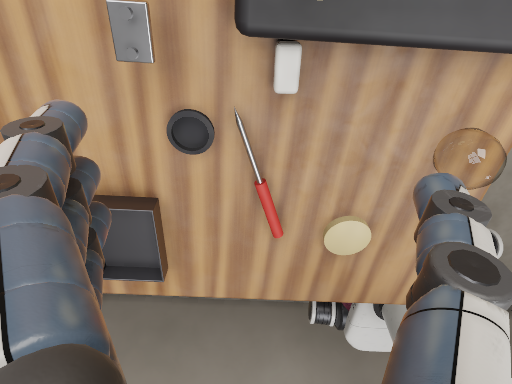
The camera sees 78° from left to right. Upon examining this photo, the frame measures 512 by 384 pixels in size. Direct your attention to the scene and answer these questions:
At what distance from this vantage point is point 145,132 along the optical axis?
0.38 metres

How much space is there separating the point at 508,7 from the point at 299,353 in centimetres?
160.7

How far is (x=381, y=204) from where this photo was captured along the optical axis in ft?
1.45

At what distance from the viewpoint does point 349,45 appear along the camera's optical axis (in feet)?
1.07

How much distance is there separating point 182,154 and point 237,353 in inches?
55.98

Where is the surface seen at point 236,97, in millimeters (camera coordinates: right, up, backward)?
(-22, 106, -356)

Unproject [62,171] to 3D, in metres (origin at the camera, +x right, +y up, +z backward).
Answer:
(-0.053, 0.006, -0.086)

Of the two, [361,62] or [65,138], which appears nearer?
[65,138]

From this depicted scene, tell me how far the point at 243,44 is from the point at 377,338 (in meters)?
1.02

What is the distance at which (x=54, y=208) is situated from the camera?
0.225 feet

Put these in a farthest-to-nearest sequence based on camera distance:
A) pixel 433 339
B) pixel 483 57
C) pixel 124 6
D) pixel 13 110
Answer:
pixel 13 110
pixel 483 57
pixel 124 6
pixel 433 339

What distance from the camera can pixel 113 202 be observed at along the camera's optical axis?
16.52 inches

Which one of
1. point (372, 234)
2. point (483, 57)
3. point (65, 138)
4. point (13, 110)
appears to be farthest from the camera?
point (372, 234)

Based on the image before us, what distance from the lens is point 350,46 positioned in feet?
1.07

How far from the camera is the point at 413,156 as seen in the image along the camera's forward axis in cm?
39.8

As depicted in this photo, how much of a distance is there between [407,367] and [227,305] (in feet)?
5.95

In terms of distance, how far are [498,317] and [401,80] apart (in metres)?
0.33

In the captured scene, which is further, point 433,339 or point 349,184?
point 349,184

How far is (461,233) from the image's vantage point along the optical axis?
0.10m

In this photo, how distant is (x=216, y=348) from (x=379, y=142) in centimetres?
148.0

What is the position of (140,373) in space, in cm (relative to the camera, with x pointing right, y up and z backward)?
(-52.6, -82.6, -144.6)

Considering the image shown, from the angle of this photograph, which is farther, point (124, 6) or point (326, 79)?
point (326, 79)

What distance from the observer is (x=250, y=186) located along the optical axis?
1.392 ft
